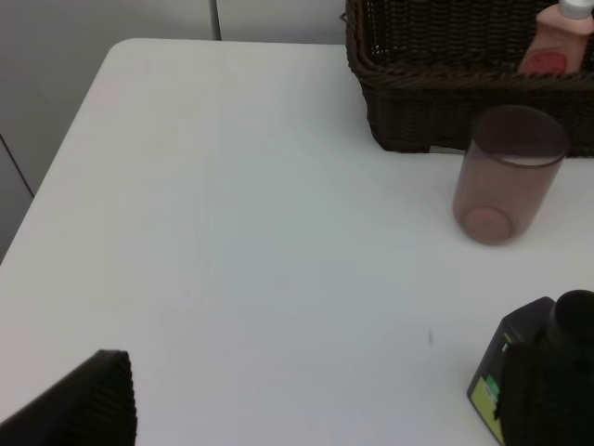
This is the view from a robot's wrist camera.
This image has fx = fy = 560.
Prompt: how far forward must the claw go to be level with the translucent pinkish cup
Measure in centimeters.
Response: 28.8 centimetres.

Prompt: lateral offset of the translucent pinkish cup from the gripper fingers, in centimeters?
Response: Roughly 15.2 centimetres to the right.

